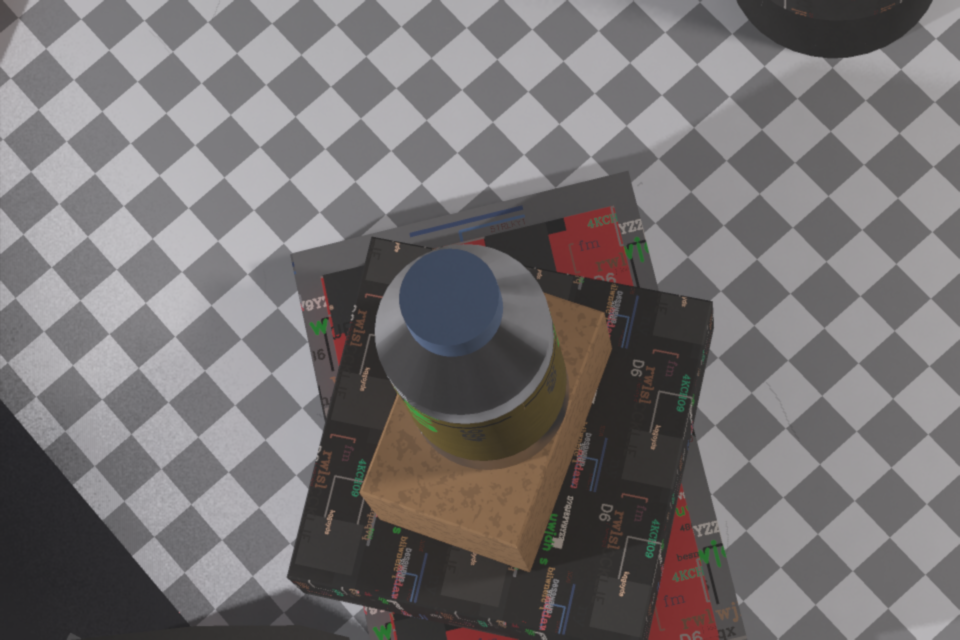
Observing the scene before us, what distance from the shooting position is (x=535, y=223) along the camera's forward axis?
0.951m

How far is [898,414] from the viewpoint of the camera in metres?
0.934

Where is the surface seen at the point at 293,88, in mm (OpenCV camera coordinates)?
(-77, -96, 998)

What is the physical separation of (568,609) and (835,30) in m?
0.258

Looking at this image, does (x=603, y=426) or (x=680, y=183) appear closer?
(x=603, y=426)

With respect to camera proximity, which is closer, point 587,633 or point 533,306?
point 533,306

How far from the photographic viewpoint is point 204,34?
3.309 ft

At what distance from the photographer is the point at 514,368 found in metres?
0.738

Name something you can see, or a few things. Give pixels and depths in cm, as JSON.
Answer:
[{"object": "bottle", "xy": [474, 355], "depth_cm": 72.8}]

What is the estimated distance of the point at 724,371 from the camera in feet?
3.105

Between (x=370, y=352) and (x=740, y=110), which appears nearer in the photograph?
(x=370, y=352)

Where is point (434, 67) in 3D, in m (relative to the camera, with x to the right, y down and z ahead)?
(-0.019, -0.104, 0.994)

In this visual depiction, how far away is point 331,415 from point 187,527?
0.334ft

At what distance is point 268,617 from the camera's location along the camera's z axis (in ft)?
3.082

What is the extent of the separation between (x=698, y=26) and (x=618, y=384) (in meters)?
0.184

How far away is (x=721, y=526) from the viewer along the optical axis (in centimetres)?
93.0

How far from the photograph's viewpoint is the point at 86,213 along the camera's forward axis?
0.993m

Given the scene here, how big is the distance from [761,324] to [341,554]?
197 mm
